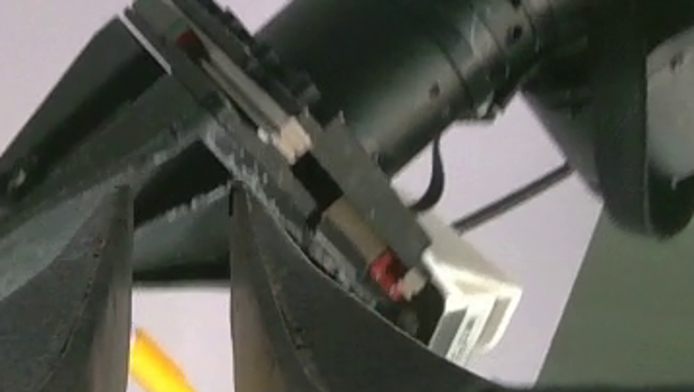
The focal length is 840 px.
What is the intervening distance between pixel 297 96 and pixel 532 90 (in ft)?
0.313

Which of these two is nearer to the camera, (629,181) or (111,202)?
(111,202)

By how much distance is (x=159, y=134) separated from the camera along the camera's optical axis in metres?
0.192

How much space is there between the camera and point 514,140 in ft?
3.358

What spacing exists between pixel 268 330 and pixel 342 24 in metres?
0.147

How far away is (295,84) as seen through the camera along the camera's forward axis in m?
0.198

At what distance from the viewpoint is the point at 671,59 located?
0.247 metres

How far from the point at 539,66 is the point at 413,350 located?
0.188m

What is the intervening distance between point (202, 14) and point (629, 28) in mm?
119

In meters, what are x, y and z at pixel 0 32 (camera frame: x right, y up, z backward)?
(-0.353, 0.166, -0.801)

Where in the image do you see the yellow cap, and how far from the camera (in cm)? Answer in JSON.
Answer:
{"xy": [161, 373], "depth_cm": 26.6}

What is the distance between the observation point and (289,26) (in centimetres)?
23.0

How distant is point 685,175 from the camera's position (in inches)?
10.68

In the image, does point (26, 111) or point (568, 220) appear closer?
point (26, 111)

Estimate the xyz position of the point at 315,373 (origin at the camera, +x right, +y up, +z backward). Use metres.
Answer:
(-0.003, -0.015, -0.075)

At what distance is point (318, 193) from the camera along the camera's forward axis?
22.1 centimetres

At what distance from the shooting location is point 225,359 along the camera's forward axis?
861 millimetres

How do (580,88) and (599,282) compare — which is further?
(599,282)
